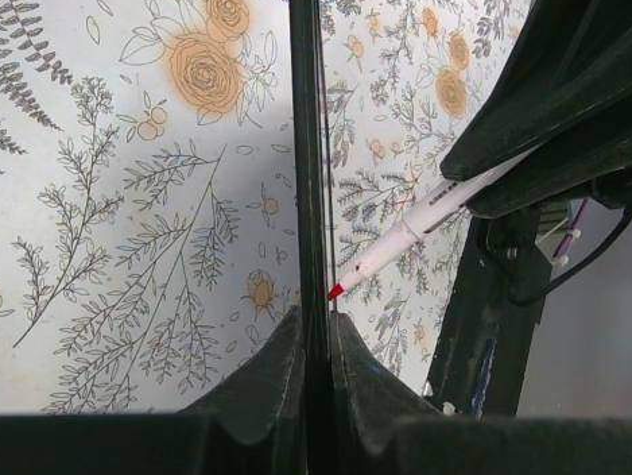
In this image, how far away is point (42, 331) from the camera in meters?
0.216

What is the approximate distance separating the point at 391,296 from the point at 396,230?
0.635 feet

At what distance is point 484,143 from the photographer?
145mm

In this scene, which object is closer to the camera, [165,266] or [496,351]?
[165,266]

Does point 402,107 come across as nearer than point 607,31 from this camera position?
No

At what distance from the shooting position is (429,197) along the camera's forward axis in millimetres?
162

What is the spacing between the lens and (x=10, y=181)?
0.214 m

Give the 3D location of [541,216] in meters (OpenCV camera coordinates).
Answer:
(0.210, -0.019, 0.490)

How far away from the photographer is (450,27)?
0.430 metres

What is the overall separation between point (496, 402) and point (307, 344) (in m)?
0.364

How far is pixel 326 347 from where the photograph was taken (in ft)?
0.347

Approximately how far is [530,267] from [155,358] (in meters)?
0.350

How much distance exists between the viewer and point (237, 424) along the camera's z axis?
0.071 meters

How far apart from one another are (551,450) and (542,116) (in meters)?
0.121

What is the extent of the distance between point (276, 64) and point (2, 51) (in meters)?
0.142

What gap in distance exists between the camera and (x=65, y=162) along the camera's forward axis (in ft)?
0.752

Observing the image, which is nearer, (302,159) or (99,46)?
(302,159)

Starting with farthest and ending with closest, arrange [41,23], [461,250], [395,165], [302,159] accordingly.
[461,250] → [395,165] → [41,23] → [302,159]

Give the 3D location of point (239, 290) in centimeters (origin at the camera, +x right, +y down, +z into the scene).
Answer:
(-4.0, 2.8, 27.8)

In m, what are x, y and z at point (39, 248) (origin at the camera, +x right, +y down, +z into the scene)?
(-0.114, 0.005, 0.219)

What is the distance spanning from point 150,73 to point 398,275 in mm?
199

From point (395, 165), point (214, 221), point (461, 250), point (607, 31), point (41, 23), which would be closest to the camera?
point (607, 31)

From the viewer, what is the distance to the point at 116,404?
0.231 metres
